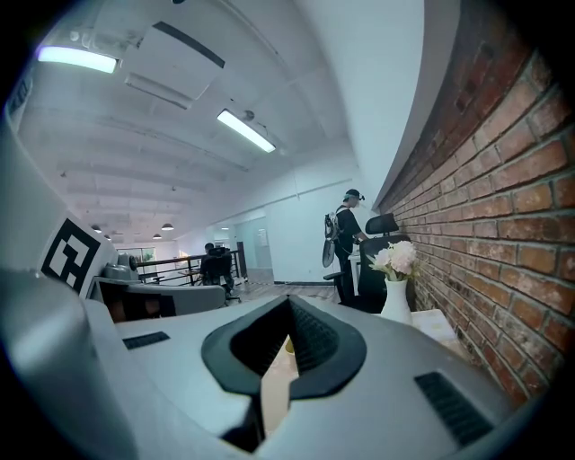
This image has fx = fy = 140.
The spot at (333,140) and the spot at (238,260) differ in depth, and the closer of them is the spot at (333,140).
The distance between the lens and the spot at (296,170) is 3.2m.
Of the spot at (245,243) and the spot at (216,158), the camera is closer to the spot at (216,158).
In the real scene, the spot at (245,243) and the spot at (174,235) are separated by 3.8m, point to point.
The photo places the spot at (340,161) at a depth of 2.6m.
